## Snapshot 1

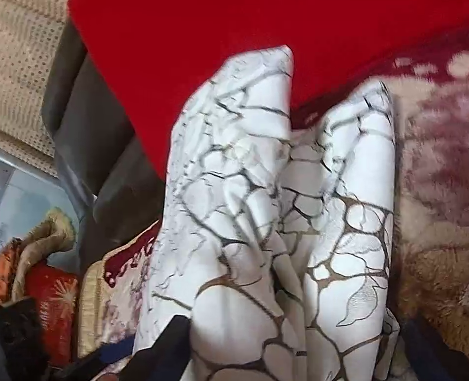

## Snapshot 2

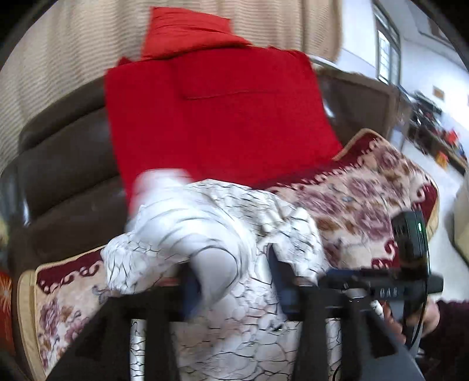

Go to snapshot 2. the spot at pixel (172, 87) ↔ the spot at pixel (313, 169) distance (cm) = 56
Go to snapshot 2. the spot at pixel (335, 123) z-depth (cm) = 80
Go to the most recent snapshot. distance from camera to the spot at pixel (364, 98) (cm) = 78
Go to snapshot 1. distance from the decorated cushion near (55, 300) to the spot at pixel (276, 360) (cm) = 88
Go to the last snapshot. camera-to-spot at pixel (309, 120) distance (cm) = 63
